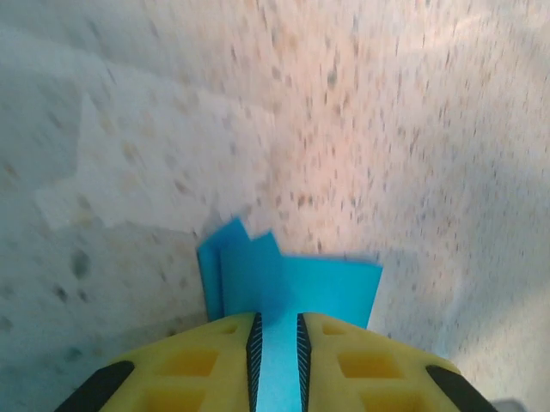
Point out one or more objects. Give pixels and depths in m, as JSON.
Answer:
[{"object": "blue paper", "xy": [292, 283], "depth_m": 0.107}]

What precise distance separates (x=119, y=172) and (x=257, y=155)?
0.036 metres

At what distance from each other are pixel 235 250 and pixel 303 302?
3.7 cm

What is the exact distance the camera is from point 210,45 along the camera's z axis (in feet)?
0.255

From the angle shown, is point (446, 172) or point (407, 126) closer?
point (407, 126)

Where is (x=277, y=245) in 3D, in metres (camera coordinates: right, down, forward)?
(0.001, 0.012, 0.101)

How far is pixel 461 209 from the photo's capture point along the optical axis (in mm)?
180

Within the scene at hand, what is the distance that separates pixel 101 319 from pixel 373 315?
109mm

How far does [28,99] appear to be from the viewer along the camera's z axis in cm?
5.9

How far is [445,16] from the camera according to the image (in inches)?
5.42

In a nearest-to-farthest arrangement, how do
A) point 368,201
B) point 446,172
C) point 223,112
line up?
point 223,112
point 368,201
point 446,172

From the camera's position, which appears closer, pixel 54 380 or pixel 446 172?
pixel 54 380

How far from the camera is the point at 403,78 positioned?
5.00 inches

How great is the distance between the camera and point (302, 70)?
0.096 m

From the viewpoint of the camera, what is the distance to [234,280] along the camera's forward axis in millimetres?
89

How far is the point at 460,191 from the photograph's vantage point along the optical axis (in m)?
0.176

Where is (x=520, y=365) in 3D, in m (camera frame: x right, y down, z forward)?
(0.247, 0.161, 0.334)

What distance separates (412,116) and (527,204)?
189 mm
